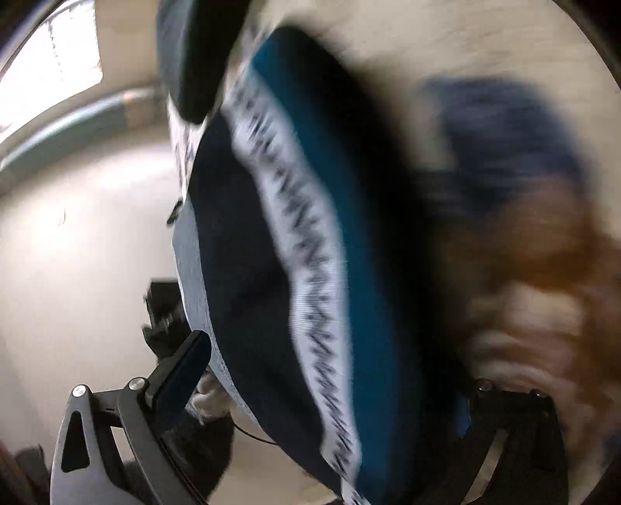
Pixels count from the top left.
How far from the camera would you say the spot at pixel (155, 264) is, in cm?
About 150.9 cm.
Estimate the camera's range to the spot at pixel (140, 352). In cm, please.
About 131.5 cm.
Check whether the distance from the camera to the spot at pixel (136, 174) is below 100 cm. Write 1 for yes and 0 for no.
0
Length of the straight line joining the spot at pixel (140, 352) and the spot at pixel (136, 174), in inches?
About 51.7 in.
